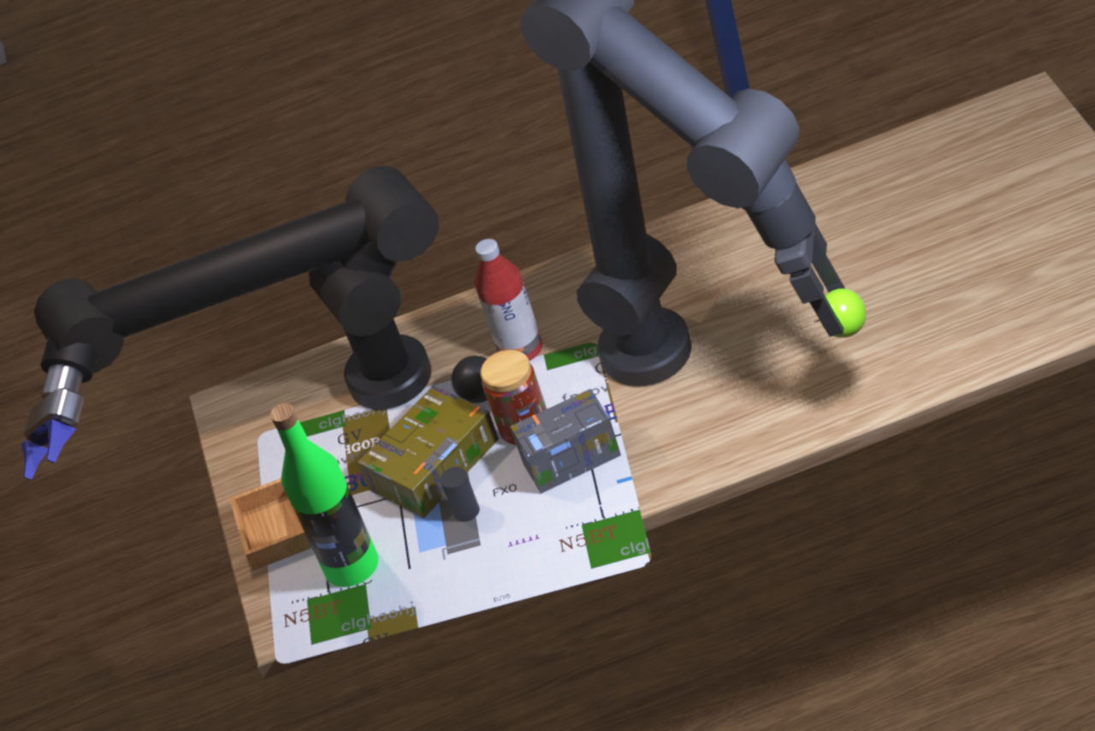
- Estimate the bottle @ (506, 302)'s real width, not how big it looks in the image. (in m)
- 0.06 m
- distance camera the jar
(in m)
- 2.99 m
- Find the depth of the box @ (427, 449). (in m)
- 3.02 m
